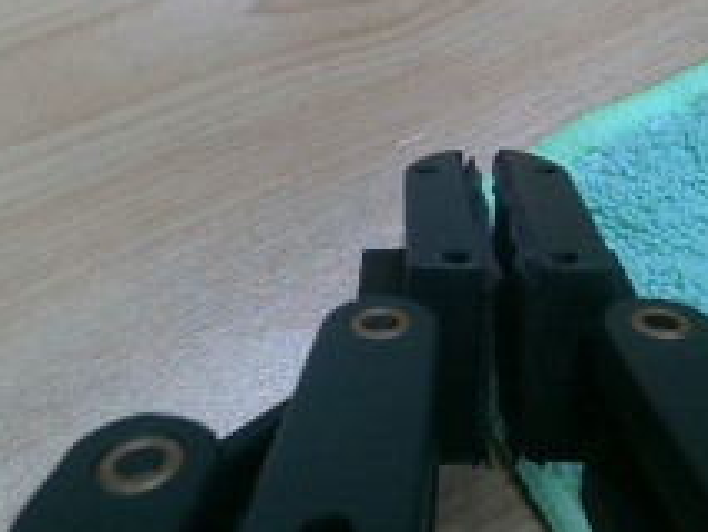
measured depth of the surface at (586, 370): 8cm
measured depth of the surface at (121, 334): 11cm
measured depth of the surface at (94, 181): 11cm
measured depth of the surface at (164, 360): 10cm
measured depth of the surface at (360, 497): 6cm
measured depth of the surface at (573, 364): 8cm
